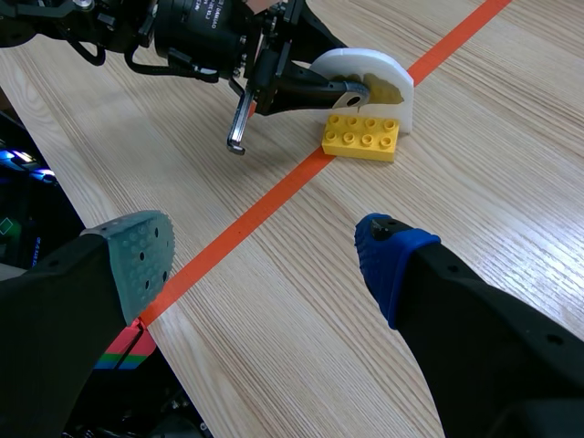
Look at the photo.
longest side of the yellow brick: 2.5 inches.
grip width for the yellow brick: 1.4 inches.
